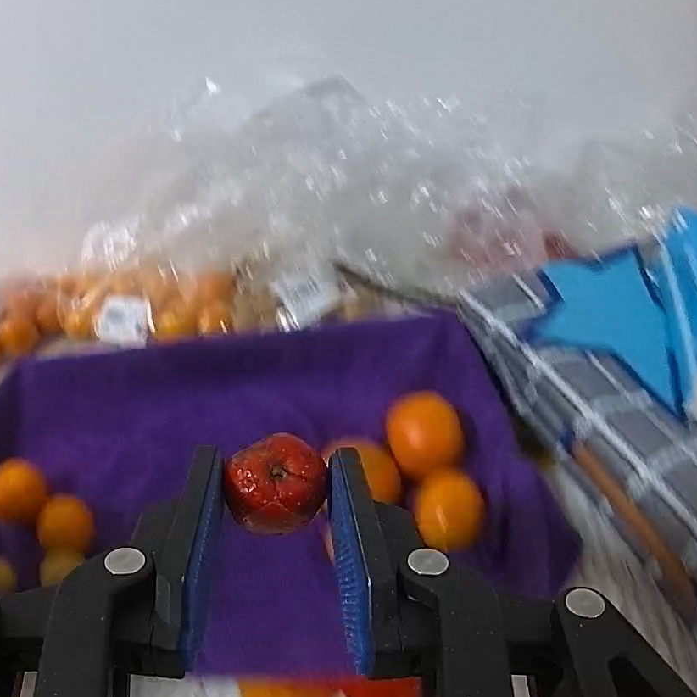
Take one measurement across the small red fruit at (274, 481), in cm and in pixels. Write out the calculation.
Actual span ≈ 2.1 cm
Edges: (253, 444), (300, 527)
Span in pixels = √((300 − 253)² + (527 − 444)²) = 95 px
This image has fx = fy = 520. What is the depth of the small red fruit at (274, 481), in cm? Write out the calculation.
Depth = focal length × actual span / span in pixels = 520 × 2.1 / 95 = 11.5 cm
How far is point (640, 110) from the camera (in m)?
0.391
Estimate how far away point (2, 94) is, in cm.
42.6
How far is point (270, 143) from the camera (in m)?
0.431
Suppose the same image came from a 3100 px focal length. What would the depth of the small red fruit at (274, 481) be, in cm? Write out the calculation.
Depth = focal length × actual span / span in pixels = 3100 × 2.1 / 95 = 68.5 cm
